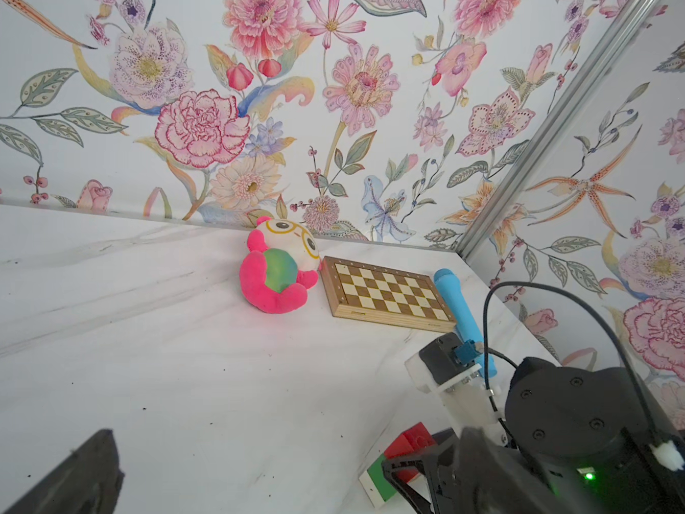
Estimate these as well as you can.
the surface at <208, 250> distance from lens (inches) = 22.3
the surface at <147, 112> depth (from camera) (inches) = 20.0
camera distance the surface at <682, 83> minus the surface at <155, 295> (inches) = 10.5
